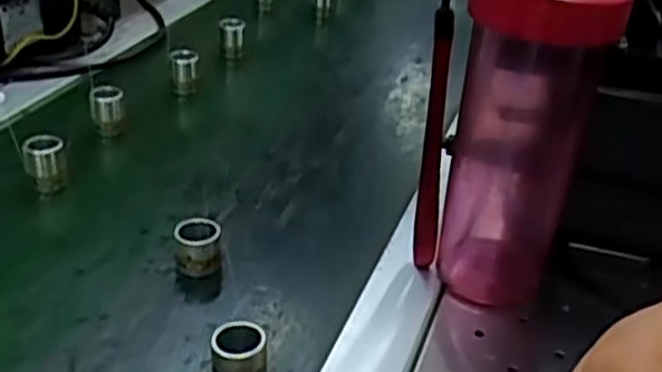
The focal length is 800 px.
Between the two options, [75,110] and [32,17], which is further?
[32,17]

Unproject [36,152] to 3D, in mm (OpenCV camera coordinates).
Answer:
(-183, -21, 501)

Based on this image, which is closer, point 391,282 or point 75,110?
point 391,282

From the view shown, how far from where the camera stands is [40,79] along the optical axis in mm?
679

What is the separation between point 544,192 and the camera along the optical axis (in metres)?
0.47

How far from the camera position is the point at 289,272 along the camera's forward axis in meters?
0.42

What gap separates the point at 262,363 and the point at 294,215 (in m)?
0.15

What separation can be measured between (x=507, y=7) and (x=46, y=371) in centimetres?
25.9

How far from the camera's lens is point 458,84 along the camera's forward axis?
54.8 cm

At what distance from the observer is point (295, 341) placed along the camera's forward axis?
38.7 cm

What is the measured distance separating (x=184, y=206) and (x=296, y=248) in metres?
0.09

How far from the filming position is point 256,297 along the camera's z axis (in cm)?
41.3

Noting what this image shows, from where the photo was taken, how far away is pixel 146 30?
81.5 cm

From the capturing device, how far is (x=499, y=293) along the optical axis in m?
0.42

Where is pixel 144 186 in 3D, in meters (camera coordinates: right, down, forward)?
(-0.124, 0.000, 0.535)

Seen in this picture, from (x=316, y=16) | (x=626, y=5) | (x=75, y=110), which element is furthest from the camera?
(x=316, y=16)

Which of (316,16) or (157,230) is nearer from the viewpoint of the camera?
(157,230)

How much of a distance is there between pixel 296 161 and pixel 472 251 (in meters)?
0.16

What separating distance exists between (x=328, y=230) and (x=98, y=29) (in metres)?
0.40

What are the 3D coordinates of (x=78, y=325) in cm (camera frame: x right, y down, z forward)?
(-12.4, 6.9, 39.5)

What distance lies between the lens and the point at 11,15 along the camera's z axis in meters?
0.69

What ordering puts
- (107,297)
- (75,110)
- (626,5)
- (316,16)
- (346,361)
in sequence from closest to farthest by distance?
(626,5) → (346,361) → (107,297) → (75,110) → (316,16)

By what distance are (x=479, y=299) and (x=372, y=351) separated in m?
0.07
